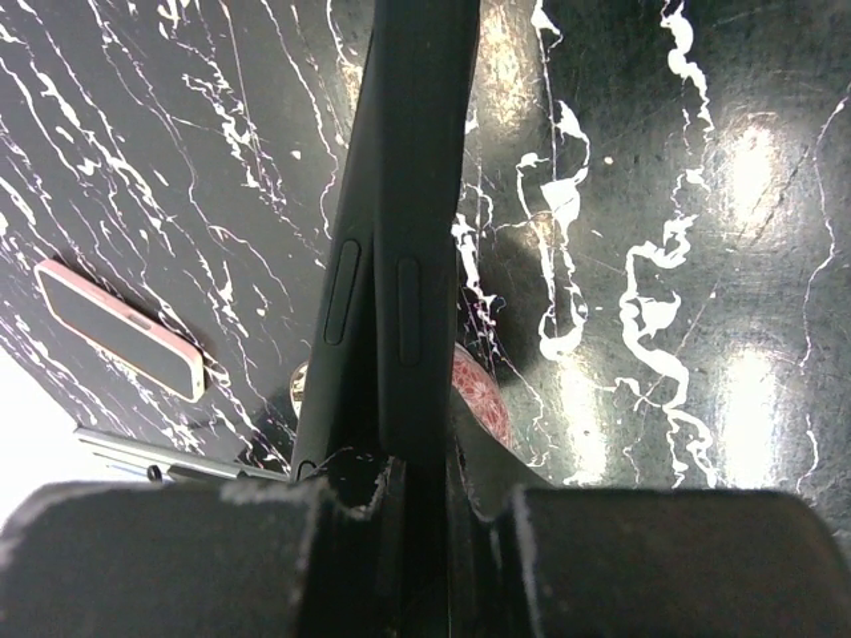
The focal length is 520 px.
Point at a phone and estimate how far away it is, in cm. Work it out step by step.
Pixel: (149, 348)
Edge pixels: (39, 281), (204, 383)
Apparent size = √((204 - 39)² + (383 - 281)²) = 194 px
Real size ≈ 15.5 cm
Depth = focal length · real size / apparent size = 520 · 15.5 / 194 = 41.5 cm
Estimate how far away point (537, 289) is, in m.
0.230
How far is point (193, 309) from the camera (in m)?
0.364
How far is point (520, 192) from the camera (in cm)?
20.3
